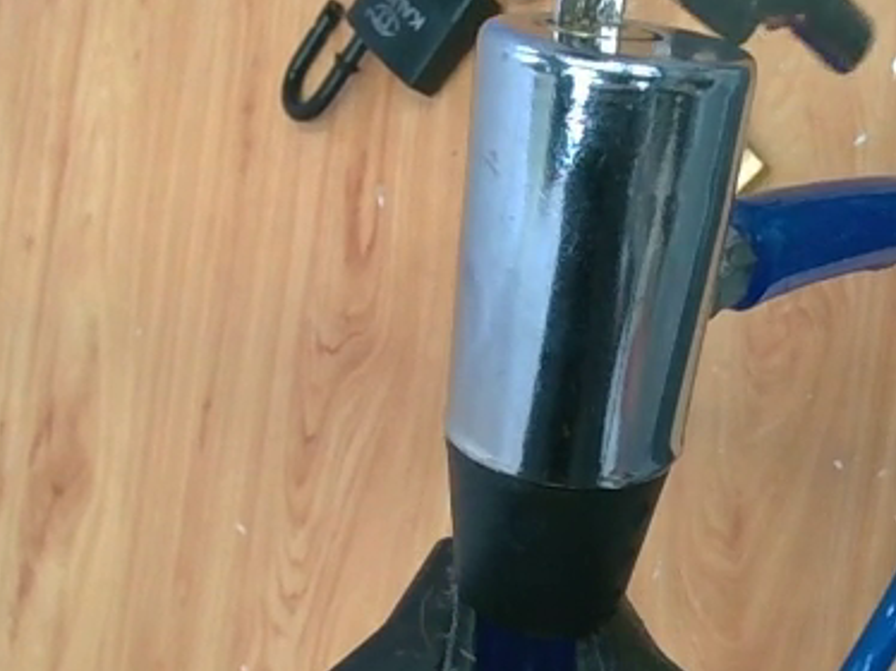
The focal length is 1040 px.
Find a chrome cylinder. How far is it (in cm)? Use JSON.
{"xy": [604, 135], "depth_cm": 8.2}
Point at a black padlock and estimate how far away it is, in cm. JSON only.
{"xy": [422, 5], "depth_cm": 41.6}
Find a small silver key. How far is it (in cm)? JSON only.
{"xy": [590, 5], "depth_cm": 8.8}
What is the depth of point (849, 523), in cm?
34.1
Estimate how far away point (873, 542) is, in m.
0.336
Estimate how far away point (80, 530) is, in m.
0.543
